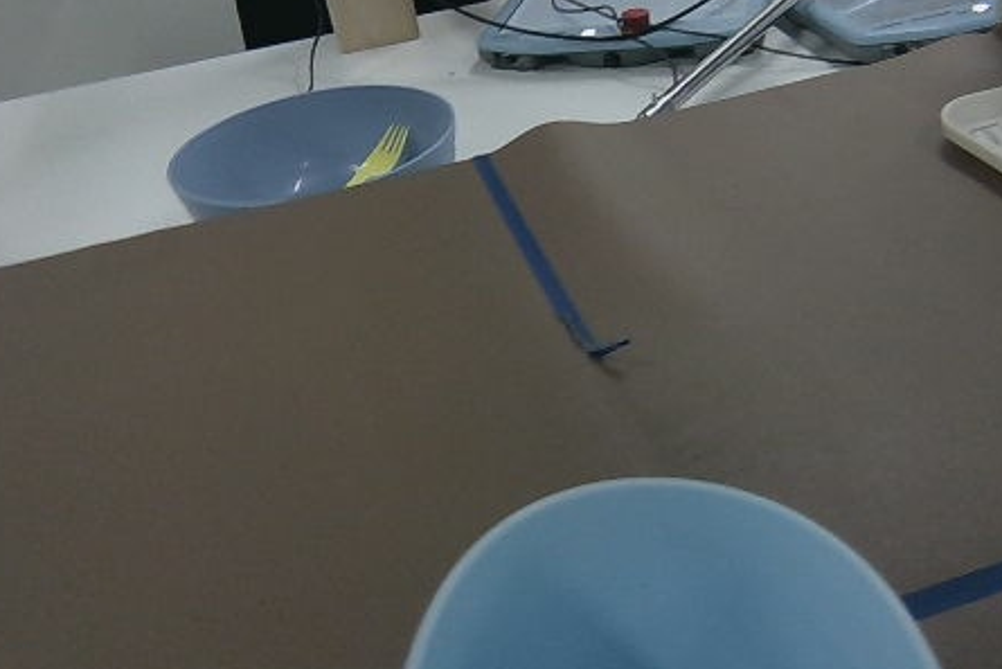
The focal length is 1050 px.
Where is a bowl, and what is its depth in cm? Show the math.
Location: (293, 149)
Opposite edges: (170, 177), (451, 110)
Span in pixels = √((451 - 170)² + (177 - 110)²) = 289 px
Physical span ≈ 19.5 cm
Depth = focal length · physical span / span in pixels = 1050 · 19.5 / 289 = 70.8 cm
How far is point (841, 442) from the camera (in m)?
0.383
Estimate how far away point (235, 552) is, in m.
0.372
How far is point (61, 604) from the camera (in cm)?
36.0
